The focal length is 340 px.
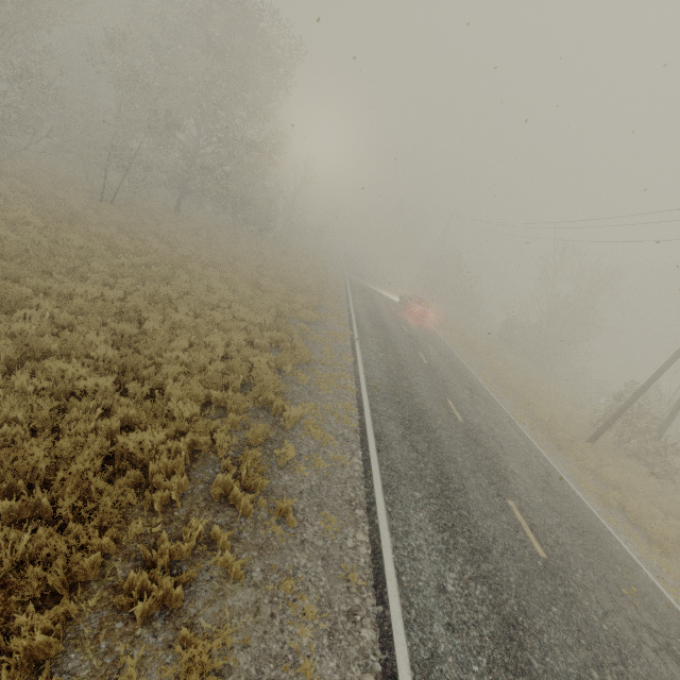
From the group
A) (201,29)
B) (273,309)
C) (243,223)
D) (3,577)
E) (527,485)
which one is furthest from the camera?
(243,223)

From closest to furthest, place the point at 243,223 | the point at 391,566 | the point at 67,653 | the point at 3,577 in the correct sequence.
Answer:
the point at 67,653 → the point at 3,577 → the point at 391,566 → the point at 243,223

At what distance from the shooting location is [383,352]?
15383 mm

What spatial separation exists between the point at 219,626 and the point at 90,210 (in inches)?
738

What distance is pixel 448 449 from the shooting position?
31.2 feet

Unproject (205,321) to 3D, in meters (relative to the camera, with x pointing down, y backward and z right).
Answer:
(-0.60, -10.88, -4.30)

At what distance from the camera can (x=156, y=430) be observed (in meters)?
5.95

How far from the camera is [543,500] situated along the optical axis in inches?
358

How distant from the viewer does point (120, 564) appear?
13.8 feet

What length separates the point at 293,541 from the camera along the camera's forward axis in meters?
5.35

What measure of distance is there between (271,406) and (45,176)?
2023 cm

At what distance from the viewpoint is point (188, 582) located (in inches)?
162

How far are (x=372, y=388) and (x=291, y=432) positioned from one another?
4.28 metres

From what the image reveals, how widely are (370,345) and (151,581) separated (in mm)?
12402

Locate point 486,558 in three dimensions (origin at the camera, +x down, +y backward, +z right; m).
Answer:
(4.06, -6.33, 2.72)

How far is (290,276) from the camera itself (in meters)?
22.1

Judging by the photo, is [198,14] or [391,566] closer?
[391,566]

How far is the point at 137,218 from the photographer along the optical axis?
18969 millimetres

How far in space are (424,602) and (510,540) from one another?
3.02 m

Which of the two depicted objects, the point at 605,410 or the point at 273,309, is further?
the point at 605,410

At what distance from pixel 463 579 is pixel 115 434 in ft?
21.2

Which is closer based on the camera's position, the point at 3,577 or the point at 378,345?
the point at 3,577
